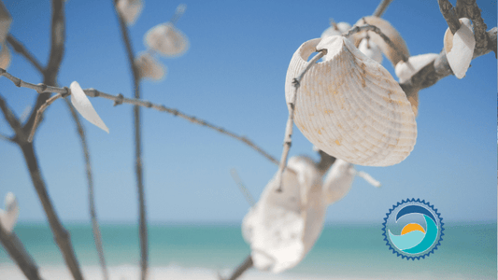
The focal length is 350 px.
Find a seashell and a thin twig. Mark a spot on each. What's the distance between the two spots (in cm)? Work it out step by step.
Seashell: at (351, 105), depth ≈ 15.1 cm
Thin twig: at (291, 119), depth ≈ 12.0 cm
Offset in the image plane ≈ 3.1 cm
Depth offset = 15.1 - 12.0 = 3.1 cm
Distance = sqrt(offset in the image plane^2 + depth offset^2) = sqrt(3.1^2 + 3.1^2) = 4.4 cm
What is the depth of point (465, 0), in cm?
15.9
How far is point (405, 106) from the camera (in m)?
0.153
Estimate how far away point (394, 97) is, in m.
0.151
